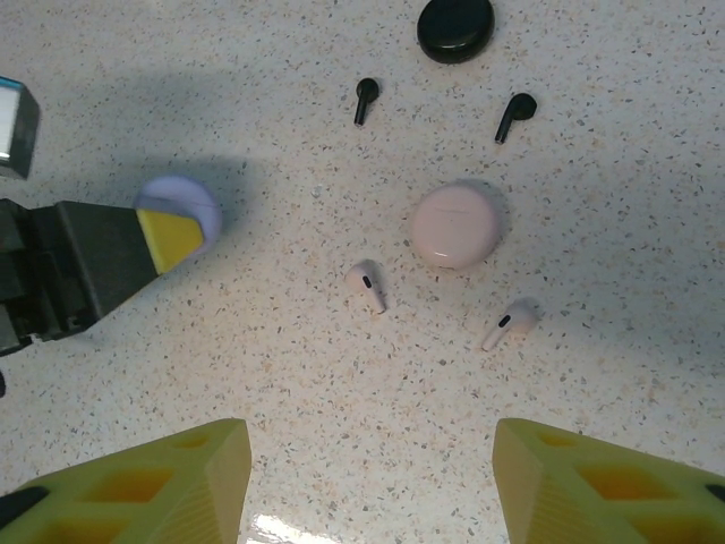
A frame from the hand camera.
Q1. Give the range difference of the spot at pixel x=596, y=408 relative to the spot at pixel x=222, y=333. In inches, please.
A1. -2.8

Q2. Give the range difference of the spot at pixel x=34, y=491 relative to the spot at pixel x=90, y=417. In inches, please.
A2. -9.6

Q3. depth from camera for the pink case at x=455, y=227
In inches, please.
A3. 9.6

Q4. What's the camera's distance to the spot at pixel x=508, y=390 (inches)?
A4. 9.3

